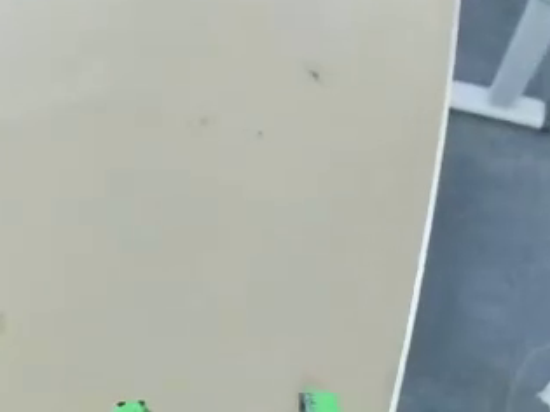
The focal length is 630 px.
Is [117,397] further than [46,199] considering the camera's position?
No

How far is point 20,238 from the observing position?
35.0cm

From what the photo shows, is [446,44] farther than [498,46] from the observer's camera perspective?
No

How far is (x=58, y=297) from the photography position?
338 millimetres

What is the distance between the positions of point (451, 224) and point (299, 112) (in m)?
0.94

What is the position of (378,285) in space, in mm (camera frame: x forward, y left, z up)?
(319, -53, -40)

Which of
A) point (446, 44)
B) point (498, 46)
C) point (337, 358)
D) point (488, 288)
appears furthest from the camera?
point (498, 46)

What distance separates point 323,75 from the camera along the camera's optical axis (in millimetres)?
351

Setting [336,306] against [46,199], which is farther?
[46,199]

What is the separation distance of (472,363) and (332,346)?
931 millimetres

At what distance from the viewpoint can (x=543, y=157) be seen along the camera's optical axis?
123.7 cm

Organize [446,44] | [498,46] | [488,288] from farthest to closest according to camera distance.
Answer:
1. [498,46]
2. [488,288]
3. [446,44]

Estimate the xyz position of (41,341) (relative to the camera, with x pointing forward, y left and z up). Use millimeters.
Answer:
(333, 131, -74)

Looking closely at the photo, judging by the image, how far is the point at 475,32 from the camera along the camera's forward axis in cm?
132.6

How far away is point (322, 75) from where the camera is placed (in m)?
0.35

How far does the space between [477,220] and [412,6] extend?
3.045 ft

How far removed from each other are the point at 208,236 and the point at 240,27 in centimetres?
12.7

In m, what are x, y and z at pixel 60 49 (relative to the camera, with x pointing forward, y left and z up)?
(0.378, 0.133, 0.102)

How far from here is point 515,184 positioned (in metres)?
1.23

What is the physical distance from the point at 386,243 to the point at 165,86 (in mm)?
155

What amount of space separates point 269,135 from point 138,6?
0.405 feet

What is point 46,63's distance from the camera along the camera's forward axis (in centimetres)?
37.7

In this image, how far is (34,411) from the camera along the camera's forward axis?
0.32 meters
